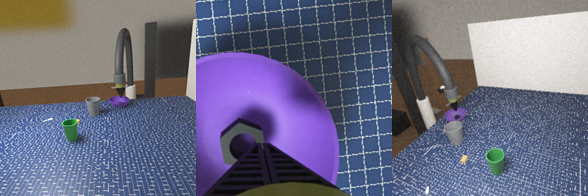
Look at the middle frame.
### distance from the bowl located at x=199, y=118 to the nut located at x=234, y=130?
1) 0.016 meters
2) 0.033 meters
2

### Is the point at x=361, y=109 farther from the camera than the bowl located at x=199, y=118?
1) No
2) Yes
2

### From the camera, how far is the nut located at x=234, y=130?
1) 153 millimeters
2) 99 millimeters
1

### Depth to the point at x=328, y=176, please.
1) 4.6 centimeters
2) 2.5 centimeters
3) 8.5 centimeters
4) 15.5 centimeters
4

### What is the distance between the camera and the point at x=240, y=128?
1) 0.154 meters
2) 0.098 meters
1

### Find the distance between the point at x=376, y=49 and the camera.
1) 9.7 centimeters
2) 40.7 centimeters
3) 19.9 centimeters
3

